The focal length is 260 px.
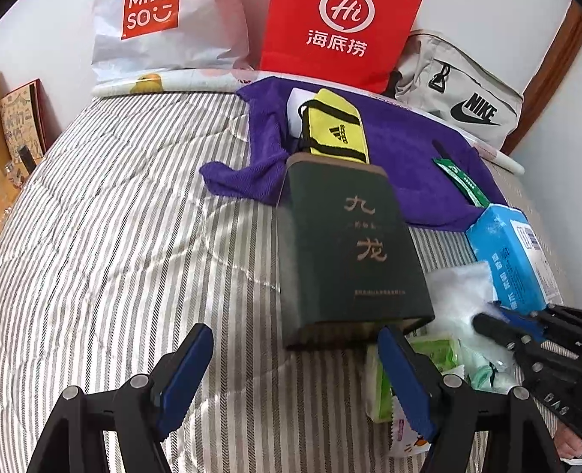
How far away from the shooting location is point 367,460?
122 mm

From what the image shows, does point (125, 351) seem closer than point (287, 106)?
Yes

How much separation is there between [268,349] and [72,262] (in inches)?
6.74

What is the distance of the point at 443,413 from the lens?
5.5 cm

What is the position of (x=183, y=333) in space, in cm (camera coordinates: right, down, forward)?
(-6.9, 6.1, 15.1)

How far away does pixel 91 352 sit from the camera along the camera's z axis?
12.6 centimetres

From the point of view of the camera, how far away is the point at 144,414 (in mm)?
54

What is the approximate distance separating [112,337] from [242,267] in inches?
4.26

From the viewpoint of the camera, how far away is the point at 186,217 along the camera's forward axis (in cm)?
20.4

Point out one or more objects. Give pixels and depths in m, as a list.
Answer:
- striped bed (99,235): 0.177 m
- dark green box (349,252): 0.135 m

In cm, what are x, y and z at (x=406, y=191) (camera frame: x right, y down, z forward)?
(10.3, -4.2, 21.9)

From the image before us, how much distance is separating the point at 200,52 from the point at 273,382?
0.40 meters

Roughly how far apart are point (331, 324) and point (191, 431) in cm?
10.9

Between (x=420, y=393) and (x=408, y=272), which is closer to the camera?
(x=420, y=393)

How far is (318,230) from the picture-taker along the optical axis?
0.14 meters

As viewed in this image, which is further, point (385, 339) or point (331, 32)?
point (331, 32)

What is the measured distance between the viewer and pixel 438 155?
1.178 feet

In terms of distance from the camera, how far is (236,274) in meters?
0.18
